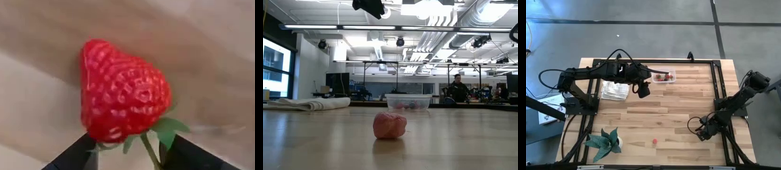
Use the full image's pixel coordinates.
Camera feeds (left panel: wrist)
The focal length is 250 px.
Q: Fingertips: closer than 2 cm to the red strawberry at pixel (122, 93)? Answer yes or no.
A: No.
